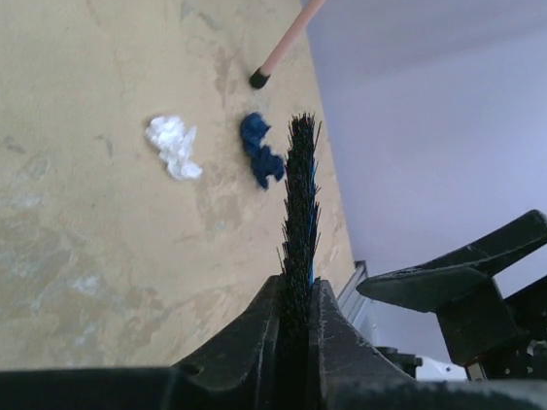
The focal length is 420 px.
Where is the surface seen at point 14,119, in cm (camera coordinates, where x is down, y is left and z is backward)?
(-5.5, 16.5, -28.9)

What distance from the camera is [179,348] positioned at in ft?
1.27

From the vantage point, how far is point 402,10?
656 millimetres

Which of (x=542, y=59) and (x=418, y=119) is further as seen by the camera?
(x=418, y=119)

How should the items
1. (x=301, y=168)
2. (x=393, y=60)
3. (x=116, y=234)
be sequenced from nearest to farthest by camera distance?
(x=301, y=168) < (x=116, y=234) < (x=393, y=60)

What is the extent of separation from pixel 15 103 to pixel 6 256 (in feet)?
0.32

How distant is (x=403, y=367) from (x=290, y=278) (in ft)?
1.53

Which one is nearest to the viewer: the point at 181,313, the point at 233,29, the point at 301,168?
the point at 301,168

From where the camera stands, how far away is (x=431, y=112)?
680mm

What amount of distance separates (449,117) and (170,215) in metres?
0.50

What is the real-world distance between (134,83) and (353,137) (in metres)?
0.46

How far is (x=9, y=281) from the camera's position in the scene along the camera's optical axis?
0.902 ft

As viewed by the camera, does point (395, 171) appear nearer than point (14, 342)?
No

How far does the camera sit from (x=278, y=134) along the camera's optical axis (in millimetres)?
593

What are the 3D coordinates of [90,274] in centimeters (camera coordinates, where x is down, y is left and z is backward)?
(5.2, 13.3, -32.2)

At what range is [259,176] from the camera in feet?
1.72

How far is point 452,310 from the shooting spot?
0.27 metres

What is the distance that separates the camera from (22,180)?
0.29 meters

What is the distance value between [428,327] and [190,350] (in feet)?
1.89

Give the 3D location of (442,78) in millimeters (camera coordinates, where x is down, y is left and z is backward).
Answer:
(-207, -276, -658)

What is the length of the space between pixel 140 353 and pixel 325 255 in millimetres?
400

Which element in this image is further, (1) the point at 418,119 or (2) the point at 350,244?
(2) the point at 350,244

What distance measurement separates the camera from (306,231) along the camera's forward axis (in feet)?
0.41
